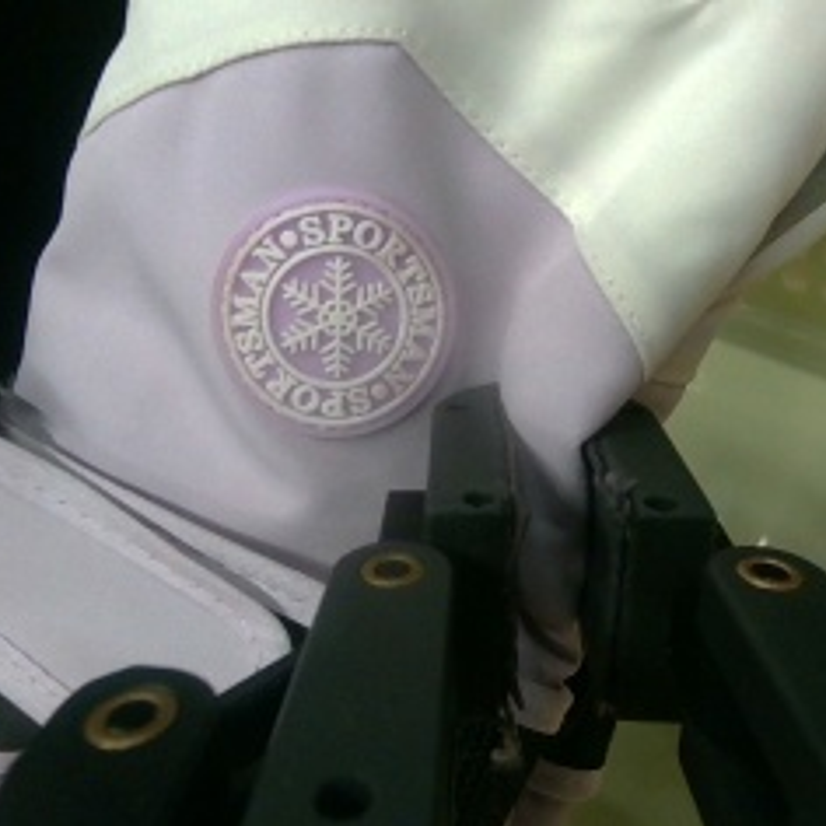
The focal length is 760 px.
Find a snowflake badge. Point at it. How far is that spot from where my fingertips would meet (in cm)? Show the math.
Where the fingertips would meet: at (520, 463), depth ≈ 11.2 cm
Snowflake badge: at (334, 316), depth ≈ 9.6 cm
Forward = object depth - fingertip depth = 9.6 - 11.2 = -1.6 cm
Right of the fingertips ≈ -2.5 cm
Down from the fingertips ≈ -1.9 cm
Total distance = √(forward² + right² + down²) = √((-1.6)² + (-2.5)² + (-1.9)²) = 3.5 cm
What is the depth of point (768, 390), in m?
0.272
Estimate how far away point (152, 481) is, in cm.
11.1
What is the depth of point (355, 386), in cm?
9.9
